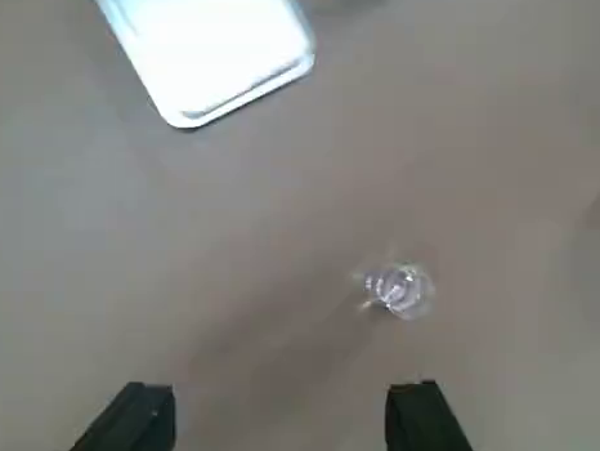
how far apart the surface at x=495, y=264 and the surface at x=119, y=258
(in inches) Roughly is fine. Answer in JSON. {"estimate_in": 16}
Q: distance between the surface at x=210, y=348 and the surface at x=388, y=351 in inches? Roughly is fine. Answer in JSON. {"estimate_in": 7}
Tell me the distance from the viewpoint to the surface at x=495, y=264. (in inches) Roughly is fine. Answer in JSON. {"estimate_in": 22}
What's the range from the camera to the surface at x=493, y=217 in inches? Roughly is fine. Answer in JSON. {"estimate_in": 22}
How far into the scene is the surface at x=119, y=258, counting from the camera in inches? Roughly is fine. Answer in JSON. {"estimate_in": 18}
